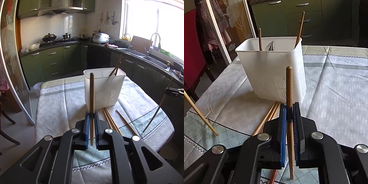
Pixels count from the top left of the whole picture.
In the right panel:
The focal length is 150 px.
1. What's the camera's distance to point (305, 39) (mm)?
1847 millimetres.
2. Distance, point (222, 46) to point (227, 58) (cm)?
10.6 centimetres.
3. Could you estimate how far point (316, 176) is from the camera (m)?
0.229 metres.
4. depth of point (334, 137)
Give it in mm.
276 millimetres.
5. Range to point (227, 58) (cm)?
109.2 centimetres.
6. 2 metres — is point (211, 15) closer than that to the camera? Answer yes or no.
Yes.
